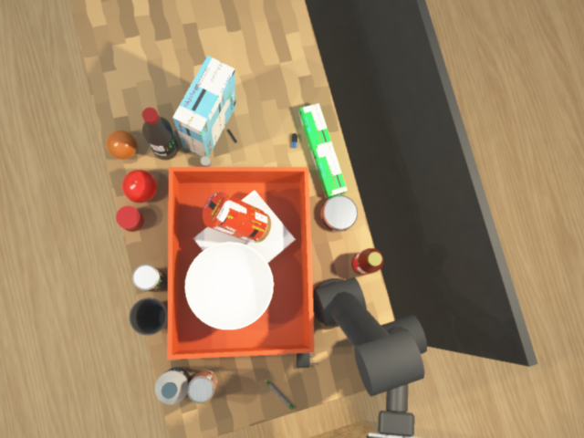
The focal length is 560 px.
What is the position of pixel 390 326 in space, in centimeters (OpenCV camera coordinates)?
(20.7, 22.7, 117.6)

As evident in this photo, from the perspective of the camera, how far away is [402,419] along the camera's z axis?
3.707 ft

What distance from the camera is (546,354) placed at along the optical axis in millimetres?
2287

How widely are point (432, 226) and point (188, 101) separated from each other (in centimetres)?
71.0

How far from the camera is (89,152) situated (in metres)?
2.26

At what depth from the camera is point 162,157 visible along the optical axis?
131.0cm

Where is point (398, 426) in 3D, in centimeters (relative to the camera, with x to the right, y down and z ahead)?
(21.6, 42.1, 112.7)

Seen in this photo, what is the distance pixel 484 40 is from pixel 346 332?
6.295 ft

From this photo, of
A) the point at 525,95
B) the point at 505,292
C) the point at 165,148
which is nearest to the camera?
the point at 505,292

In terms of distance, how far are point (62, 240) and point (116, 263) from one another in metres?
0.22

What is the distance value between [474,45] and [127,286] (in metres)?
1.81

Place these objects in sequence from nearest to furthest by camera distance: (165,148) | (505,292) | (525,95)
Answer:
1. (505,292)
2. (165,148)
3. (525,95)

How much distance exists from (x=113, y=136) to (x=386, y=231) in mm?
974

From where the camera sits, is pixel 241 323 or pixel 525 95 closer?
pixel 241 323

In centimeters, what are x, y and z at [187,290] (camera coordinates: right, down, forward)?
(-21.7, 14.9, 117.9)

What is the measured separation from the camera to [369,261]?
3.969ft

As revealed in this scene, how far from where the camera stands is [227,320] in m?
1.21

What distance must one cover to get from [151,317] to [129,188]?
0.29 meters

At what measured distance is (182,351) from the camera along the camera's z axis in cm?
123.0

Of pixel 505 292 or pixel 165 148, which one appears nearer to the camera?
pixel 505 292

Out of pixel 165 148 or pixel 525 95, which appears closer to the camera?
pixel 165 148

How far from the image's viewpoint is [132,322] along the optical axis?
1193 millimetres

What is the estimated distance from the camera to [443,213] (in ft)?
4.48
